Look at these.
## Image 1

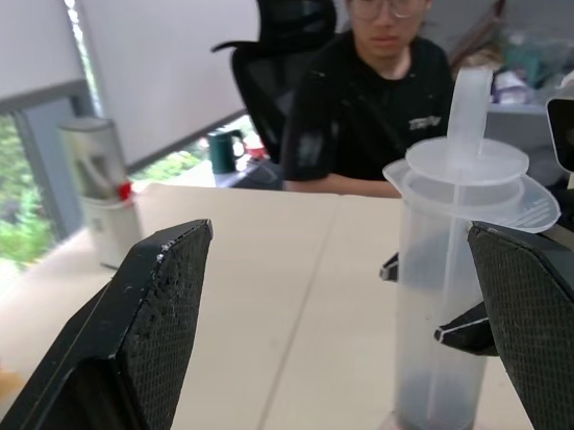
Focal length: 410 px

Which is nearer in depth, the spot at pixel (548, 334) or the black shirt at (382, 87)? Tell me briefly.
It looks like the spot at pixel (548, 334) is nearer.
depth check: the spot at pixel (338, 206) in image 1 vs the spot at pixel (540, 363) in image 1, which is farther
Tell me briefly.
The spot at pixel (338, 206) in image 1 is deeper.
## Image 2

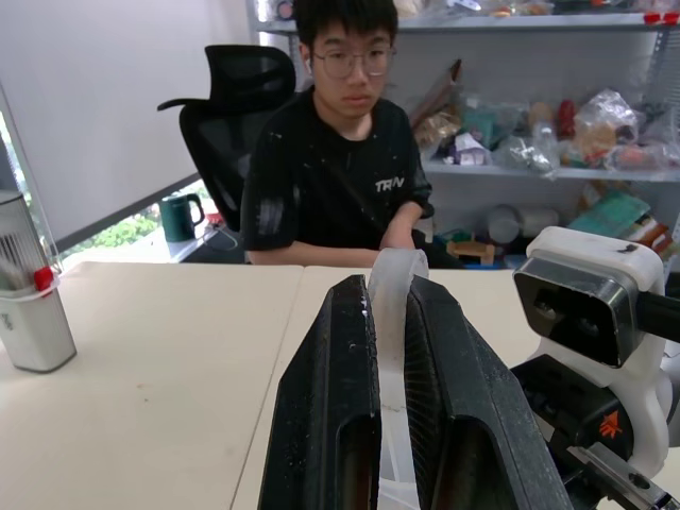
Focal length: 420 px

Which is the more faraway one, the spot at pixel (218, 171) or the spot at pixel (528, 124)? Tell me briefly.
The spot at pixel (528, 124), it's more distant.
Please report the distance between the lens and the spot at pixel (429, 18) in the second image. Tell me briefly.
126.3 cm.
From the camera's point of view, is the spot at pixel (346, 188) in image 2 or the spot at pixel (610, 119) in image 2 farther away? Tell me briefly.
Probably the spot at pixel (610, 119) in image 2.
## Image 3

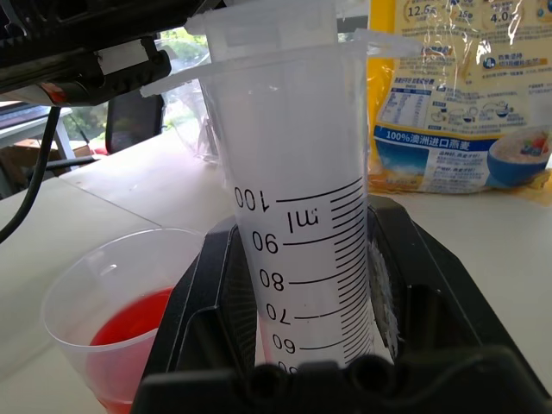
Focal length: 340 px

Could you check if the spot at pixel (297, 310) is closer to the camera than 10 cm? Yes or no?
Yes.
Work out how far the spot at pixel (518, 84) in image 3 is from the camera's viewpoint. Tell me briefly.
Roughly 31.0 cm.
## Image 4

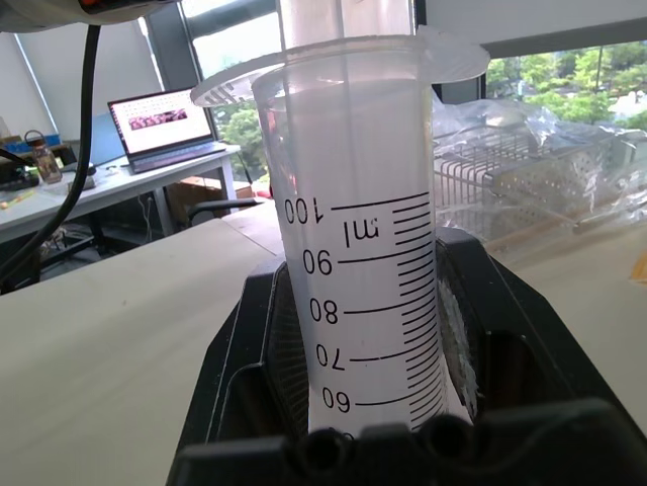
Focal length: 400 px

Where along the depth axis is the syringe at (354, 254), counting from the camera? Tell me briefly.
That's 7.4 cm.
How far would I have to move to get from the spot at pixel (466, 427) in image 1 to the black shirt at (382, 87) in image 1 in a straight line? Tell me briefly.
Just about 78.7 cm.
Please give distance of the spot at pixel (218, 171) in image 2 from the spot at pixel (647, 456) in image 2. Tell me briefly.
Around 98.5 cm.
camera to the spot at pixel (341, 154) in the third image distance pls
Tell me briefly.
Roughly 7.0 cm.
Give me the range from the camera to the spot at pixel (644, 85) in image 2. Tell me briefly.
Close to 138.8 cm.
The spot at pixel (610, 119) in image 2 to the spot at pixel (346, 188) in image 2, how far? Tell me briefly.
Straight line: 101.4 cm.
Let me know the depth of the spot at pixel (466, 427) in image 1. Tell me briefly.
Depth: 19.9 cm.
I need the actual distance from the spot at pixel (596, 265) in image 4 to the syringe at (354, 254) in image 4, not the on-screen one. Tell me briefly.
My estimate is 34.3 cm.
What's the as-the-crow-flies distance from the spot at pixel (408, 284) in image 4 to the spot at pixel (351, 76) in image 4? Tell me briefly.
Close to 3.9 cm.
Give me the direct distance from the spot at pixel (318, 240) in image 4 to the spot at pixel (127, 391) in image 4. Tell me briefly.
They're about 25.6 cm apart.
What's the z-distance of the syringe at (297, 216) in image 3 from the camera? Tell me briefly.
It's about 7.2 cm away.
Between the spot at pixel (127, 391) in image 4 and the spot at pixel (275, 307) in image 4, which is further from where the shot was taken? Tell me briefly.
The spot at pixel (127, 391) in image 4 is further away.
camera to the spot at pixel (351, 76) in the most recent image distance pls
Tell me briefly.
6.9 cm or so.
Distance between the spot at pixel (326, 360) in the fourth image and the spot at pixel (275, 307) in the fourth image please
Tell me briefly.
roughly 1.7 cm
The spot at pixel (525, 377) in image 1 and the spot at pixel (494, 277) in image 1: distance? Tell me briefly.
Close to 2.1 cm.
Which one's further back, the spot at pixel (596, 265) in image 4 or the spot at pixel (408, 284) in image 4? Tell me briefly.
the spot at pixel (596, 265) in image 4
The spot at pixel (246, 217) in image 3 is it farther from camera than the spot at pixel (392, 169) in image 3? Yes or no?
No.
